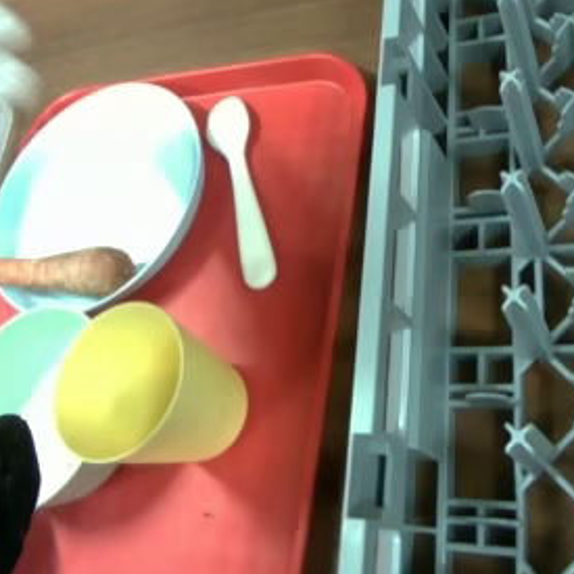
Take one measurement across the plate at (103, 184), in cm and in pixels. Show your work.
Real span ≈ 18.3 cm
Edge pixels: (17, 308), (176, 96)
Span in the image = √((176 − 17)² + (308 − 96)²) = 265 px
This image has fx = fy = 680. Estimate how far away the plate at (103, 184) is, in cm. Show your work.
Distance = focal length × real span / span in the image = 680 × 18.3 / 265 = 47.0 cm
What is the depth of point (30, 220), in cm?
51.4
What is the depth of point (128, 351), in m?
0.354
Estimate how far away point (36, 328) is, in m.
0.412
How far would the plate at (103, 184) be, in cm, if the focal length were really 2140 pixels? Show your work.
Distance = focal length × real span / span in the image = 2140 × 18.3 / 265 = 147.8 cm
